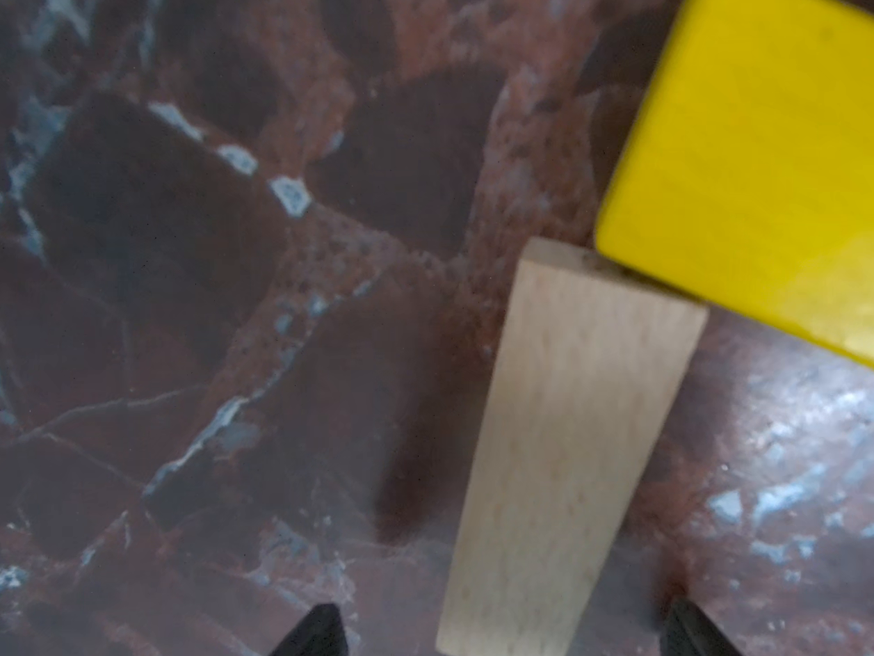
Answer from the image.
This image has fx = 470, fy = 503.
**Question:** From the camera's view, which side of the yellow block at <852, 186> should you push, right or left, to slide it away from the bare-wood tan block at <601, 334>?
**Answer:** left

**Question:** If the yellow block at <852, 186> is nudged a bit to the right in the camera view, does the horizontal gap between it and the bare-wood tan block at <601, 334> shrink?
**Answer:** no

